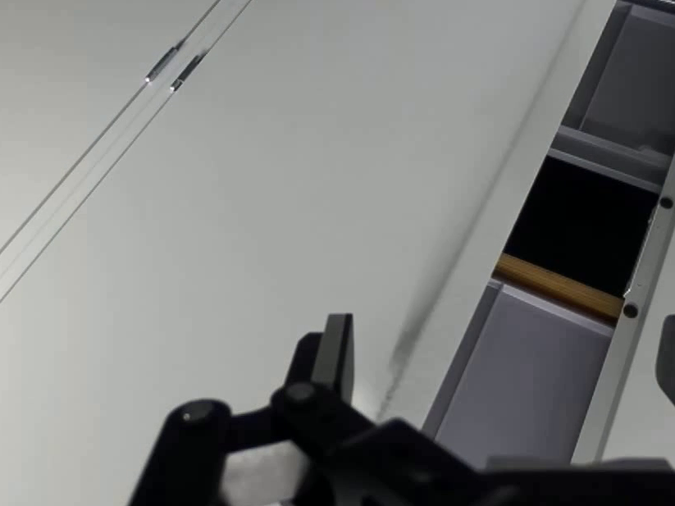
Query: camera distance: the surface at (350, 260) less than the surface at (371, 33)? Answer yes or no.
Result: Yes
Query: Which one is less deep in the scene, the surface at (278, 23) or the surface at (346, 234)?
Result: The surface at (346, 234)
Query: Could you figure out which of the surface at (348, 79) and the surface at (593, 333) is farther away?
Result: The surface at (348, 79)
